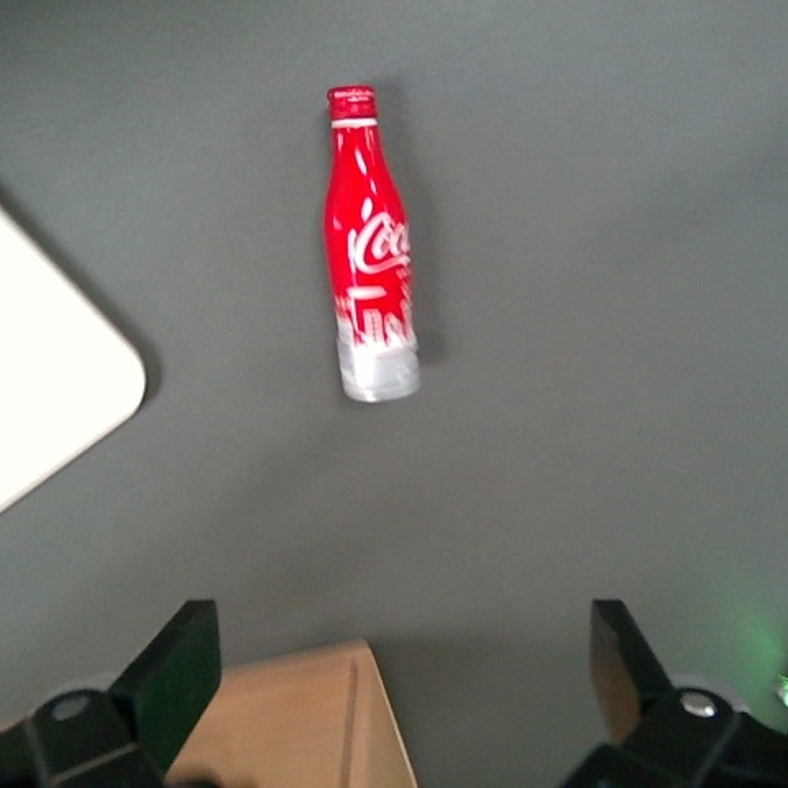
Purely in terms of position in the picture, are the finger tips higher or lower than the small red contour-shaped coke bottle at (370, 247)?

lower

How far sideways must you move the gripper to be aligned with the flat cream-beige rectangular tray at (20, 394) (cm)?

27.8 cm left

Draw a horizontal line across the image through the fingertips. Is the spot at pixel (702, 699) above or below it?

below

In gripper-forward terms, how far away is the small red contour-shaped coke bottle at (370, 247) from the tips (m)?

0.231 m

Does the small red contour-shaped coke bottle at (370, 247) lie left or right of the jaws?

left

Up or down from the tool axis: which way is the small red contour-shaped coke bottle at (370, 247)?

up

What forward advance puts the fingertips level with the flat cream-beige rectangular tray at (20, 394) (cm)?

27.8 cm

